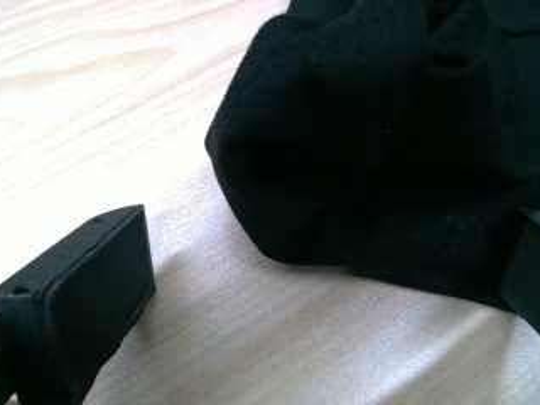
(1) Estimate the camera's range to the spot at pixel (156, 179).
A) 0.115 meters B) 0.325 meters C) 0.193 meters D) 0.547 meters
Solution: A) 0.115 meters
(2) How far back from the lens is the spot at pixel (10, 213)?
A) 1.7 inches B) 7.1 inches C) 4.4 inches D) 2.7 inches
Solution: C) 4.4 inches
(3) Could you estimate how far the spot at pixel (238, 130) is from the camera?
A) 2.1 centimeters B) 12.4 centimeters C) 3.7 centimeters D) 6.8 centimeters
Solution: D) 6.8 centimeters
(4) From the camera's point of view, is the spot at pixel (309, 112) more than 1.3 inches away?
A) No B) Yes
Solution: B) Yes
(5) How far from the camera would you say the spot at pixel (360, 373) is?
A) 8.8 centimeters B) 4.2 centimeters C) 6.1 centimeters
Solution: A) 8.8 centimeters
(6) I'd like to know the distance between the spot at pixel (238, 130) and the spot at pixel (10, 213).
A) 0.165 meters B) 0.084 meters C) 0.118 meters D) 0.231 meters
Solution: B) 0.084 meters
